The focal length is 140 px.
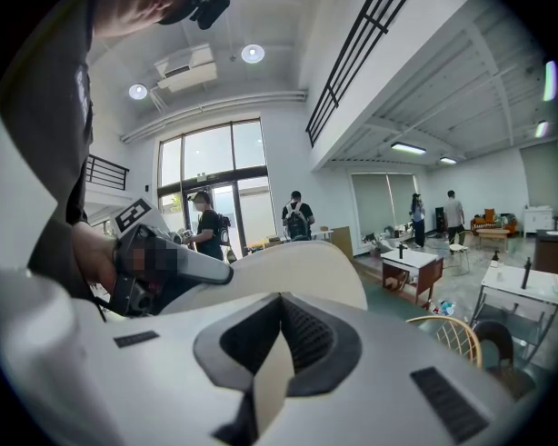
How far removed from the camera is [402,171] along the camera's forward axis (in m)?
3.98

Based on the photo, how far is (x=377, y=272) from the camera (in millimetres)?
2285

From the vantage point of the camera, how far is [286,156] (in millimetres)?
3478

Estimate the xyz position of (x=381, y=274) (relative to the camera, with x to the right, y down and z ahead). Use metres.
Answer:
(1.880, 0.948, 2.094)

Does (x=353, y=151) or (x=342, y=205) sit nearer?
(x=353, y=151)

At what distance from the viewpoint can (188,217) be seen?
136.82 inches

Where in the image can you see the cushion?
[298, 271]

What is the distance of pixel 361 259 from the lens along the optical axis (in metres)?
3.38

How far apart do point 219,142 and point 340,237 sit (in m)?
4.43

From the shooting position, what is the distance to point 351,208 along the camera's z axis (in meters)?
3.64

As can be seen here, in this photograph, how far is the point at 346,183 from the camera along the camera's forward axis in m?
3.63

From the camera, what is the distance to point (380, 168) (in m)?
3.85

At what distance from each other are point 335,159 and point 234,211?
10.323 ft

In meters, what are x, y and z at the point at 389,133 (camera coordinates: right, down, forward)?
(2.270, -1.845, 2.083)

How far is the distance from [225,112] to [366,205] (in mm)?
5152

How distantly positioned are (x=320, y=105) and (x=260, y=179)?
236.9cm

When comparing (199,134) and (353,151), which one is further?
(199,134)
